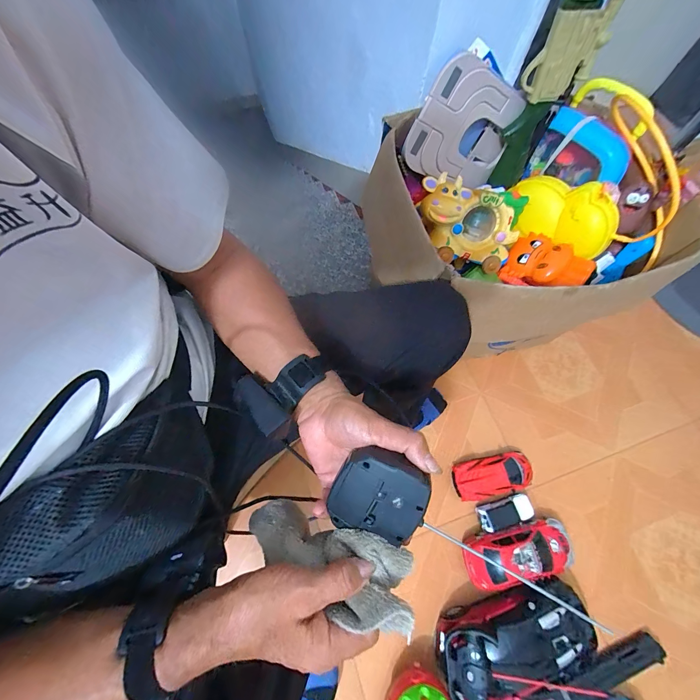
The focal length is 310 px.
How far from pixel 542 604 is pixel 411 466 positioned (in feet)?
1.959

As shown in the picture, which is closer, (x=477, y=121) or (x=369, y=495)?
(x=369, y=495)

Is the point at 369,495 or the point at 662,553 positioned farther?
the point at 662,553

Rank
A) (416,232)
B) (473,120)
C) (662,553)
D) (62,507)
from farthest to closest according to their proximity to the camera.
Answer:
1. (662,553)
2. (473,120)
3. (416,232)
4. (62,507)

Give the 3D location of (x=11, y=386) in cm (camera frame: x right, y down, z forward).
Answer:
(-23.2, 2.5, 21.3)

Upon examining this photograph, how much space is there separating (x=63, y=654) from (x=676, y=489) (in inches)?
44.03

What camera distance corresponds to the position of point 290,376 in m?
0.311

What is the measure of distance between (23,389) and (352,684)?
76.6 cm

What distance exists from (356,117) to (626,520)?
50.07 inches

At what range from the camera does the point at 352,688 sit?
602mm

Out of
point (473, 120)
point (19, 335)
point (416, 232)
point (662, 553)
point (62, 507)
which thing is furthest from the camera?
point (662, 553)

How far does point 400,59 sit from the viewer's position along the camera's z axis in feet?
2.130

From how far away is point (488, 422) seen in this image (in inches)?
31.92

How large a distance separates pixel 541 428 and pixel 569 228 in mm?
482

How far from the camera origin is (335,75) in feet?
3.124

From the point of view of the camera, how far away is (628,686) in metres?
0.609

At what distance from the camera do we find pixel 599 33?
479mm

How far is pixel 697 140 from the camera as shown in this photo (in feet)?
3.680

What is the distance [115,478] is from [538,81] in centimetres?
78.8

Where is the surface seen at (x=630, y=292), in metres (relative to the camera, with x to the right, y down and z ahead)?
(0.416, -0.086, 0.463)

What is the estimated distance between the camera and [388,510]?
27.2 cm

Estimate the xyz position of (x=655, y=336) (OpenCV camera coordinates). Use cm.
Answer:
(88.5, -3.8, 90.2)
